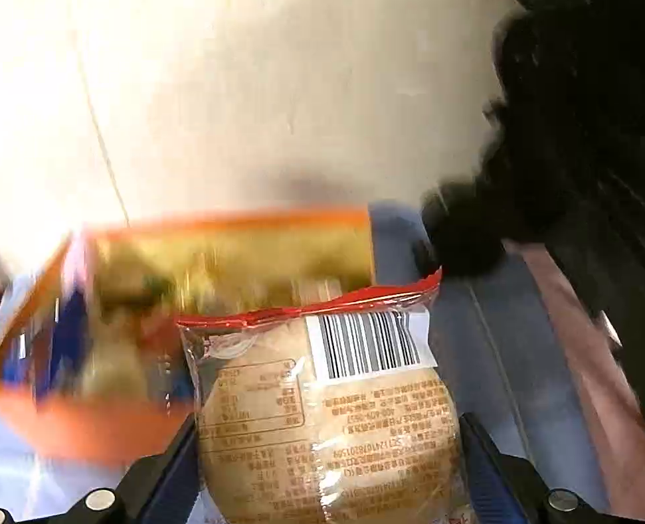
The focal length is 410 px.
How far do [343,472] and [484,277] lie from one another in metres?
0.406

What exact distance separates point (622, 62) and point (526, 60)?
0.110 meters

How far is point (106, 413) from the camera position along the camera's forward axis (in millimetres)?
239

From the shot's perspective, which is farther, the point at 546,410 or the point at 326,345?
the point at 546,410

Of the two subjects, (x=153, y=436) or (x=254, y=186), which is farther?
(x=254, y=186)

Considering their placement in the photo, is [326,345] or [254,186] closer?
[326,345]

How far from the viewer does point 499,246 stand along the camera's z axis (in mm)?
438

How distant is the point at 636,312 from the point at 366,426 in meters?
0.332

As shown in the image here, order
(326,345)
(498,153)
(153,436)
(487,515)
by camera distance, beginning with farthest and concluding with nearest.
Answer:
(498,153), (153,436), (326,345), (487,515)

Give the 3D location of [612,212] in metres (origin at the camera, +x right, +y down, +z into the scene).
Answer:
(0.288, -0.058, 0.332)

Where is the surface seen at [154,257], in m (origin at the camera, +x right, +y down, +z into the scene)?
(-0.171, -0.008, 0.393)

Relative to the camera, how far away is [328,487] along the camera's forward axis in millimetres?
94

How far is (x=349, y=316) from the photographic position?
11.5 centimetres

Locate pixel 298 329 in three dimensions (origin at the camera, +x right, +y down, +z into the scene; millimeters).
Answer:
(-7, 19, 114)

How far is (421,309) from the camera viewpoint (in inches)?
4.65

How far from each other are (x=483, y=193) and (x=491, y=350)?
0.160 m

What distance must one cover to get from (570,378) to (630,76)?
309mm

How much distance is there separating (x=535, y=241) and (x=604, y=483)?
0.276 m

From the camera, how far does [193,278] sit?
397mm

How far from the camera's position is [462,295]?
1.442 feet

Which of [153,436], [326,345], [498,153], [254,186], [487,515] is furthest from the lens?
[254,186]

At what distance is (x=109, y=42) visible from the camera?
33.6cm

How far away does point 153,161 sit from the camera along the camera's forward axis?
1.404 ft
